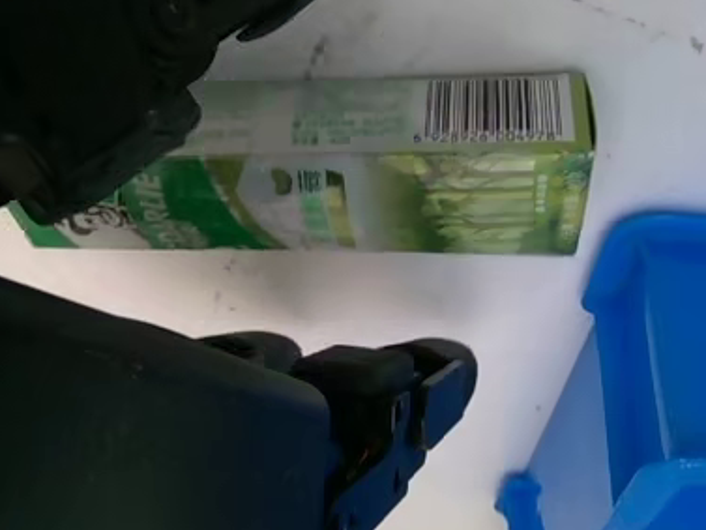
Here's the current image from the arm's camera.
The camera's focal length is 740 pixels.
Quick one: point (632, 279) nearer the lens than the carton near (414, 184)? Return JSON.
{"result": false}

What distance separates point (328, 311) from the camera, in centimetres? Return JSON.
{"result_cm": 26.4}

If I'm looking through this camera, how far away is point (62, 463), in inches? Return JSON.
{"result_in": 2.5}

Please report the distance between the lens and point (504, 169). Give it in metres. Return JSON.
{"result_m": 0.162}

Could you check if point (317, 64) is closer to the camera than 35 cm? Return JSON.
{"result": true}

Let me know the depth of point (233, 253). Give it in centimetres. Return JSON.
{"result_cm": 24.2}

